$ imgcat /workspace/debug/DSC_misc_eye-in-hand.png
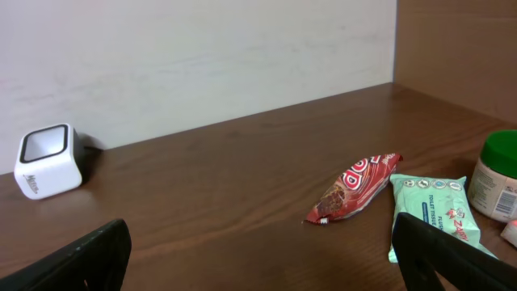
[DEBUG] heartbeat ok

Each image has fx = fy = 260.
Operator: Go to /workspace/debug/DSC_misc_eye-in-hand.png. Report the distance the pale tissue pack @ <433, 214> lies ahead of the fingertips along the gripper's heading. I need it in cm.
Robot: 15.4
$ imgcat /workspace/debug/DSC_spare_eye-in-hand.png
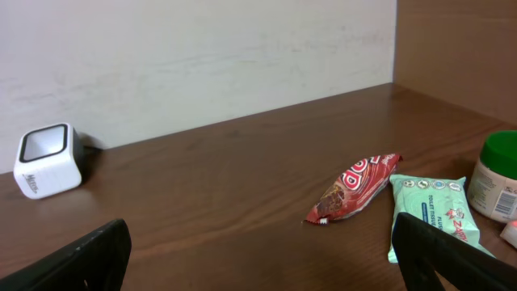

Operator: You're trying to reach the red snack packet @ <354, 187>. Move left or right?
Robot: right
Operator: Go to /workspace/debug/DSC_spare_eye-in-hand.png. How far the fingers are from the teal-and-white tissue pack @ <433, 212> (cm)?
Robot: 27.3
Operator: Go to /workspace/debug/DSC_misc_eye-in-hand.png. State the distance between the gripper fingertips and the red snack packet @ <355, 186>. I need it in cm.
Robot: 28.6
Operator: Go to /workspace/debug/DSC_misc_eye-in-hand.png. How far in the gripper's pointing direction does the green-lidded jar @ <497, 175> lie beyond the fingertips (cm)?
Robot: 16.2
